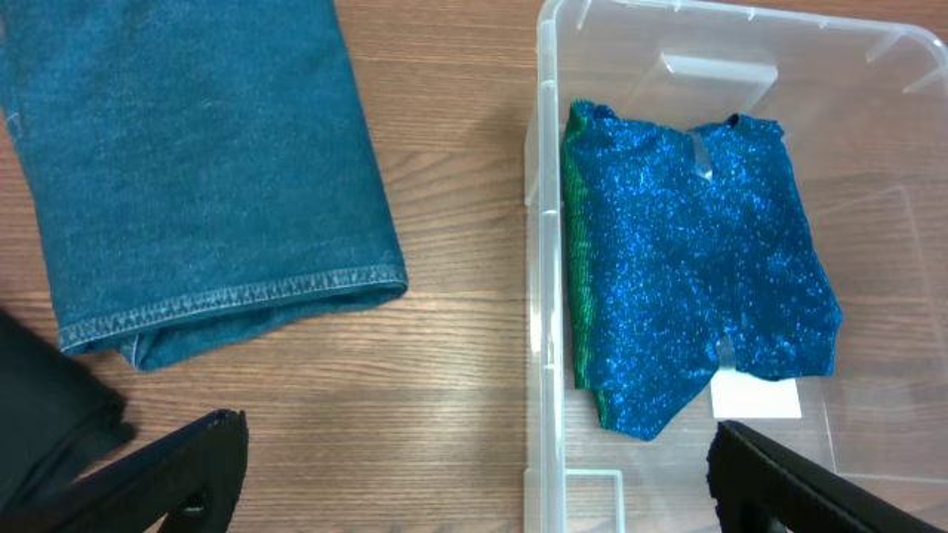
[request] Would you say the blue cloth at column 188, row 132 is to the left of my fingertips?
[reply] Yes
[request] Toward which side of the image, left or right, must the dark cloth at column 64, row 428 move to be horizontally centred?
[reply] Right
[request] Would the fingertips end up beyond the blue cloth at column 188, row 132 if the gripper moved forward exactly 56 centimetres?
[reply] Yes
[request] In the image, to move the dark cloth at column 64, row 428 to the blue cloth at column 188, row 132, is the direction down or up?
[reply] Up
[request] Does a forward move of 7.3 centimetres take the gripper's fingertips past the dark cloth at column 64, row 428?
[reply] No
